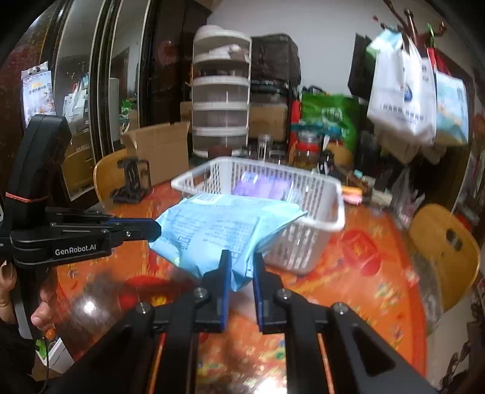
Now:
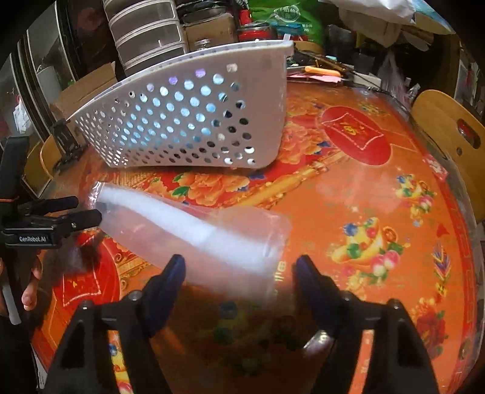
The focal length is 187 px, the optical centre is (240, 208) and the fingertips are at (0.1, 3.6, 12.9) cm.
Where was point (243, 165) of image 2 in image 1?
[294, 269]
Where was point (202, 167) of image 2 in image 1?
[270, 264]
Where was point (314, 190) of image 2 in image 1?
[330, 289]
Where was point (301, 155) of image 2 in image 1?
[326, 267]
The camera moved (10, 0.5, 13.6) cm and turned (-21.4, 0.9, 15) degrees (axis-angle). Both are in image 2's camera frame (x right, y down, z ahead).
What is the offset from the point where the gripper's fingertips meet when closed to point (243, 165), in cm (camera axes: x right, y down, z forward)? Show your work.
In image 1: (294, 269)
Lens distortion: too large to triangulate
Depth by eye ≈ 18.0 cm
Right of the camera = (x − centre x) × depth / focal length = (243 − 240) × 18.0 / 187 = 0.3 cm
Down from the camera = (y − centre y) × depth / focal length = (165 − 208) × 18.0 / 187 = -4.1 cm
Offset = (right, down, depth) − fingertips = (0.3, -4.1, 18.0) − (0.1, 3.6, 12.9) = (0.2, -7.7, 5.1) cm
Would closing now pinch that exact spot? no
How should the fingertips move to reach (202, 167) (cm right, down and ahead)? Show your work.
In image 1: (270, 264)
Lens distortion: small
Without the rotation = (270, 264) rotated by (21.4, -0.9, -15) degrees = (270, 184)
Parallax in x = 270 − 202 = 68 px
Pixels from centre = 270 − 240 = 30 px
Depth = (focal length × move right − pixels from centre × move ahead) / parallax = (187 × 10 − 30 × 13.6) / 68 = (1870 − 408) / 68 = 1462 / 68 = 21.5 cm
Right of the camera ≈ -4.5 cm
Down from the camera ≈ -4.9 cm
Offset = (right, down, depth) − fingertips = (-4.5, -4.9, 21.5) − (0.1, 3.6, 12.9) = (-4.6, -8.5, 8.6) cm
Would closing now pinch that exact spot? no
